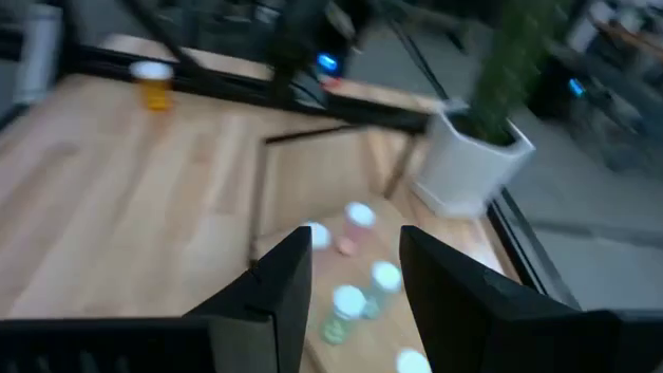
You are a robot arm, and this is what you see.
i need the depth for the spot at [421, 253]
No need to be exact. 4 inches
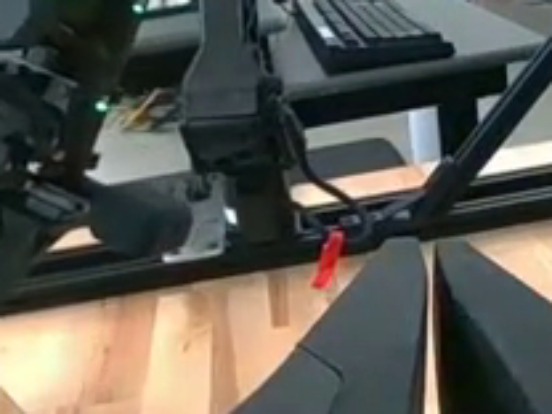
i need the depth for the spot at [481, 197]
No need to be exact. 29 inches
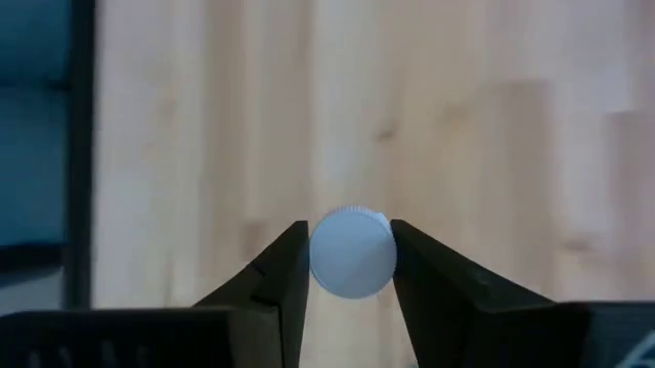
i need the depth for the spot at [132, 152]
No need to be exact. 8 inches
